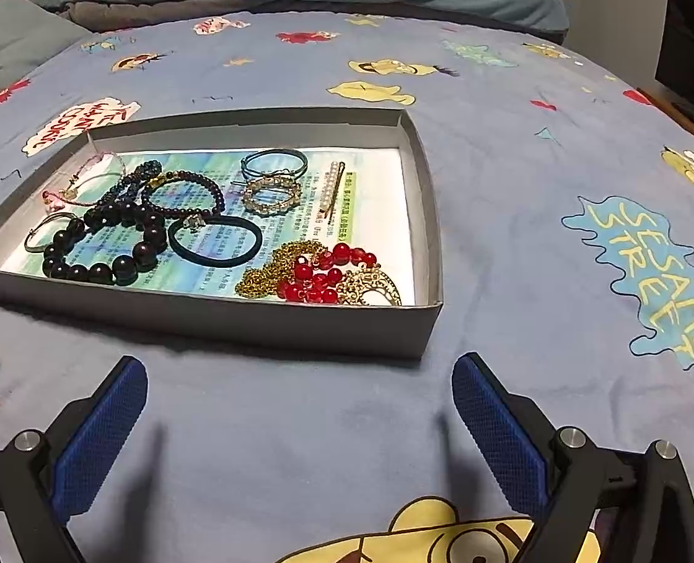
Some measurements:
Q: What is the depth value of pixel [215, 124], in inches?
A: 11in
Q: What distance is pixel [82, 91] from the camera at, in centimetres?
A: 46cm
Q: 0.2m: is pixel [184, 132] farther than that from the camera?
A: Yes
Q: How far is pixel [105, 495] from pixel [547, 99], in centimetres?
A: 59cm
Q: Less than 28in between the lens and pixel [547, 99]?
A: Yes
